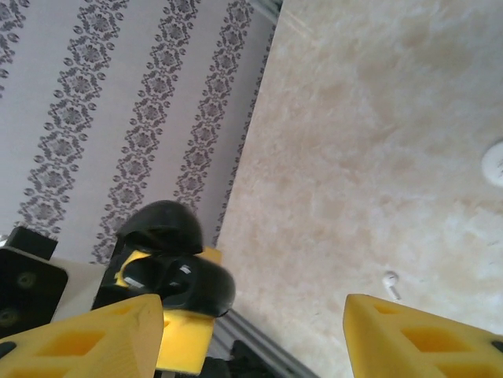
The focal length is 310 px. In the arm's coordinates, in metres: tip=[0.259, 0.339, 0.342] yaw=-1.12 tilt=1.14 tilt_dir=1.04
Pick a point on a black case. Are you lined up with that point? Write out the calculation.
Black case: pixel (177, 279)
Where the gripper would land, going straight down: right of the image
Error right in the image ~ -0.032 m
Error up in the image ~ 0.011 m
Image right, in the arm's axes = (cos(yaw), sin(yaw)) = (cos(-1.12), sin(-1.12)) = (0.436, -0.900)
Image up, in the arm's axes = (-sin(yaw), cos(yaw)) = (0.900, 0.436)
Move = error right * image right + error up * image up = -0.032 * (0.436, -0.900) + 0.011 * (0.900, 0.436) = (-0.004, 0.034) m
Goal = tip + move = (0.259, 0.339) + (-0.004, 0.034) = (0.255, 0.373) m
Length of the move = sqrt((-0.004)**2 + 0.034**2) = 0.034 m
Lined up (within 0.02 m)? 0.034 >= 0.02, so no
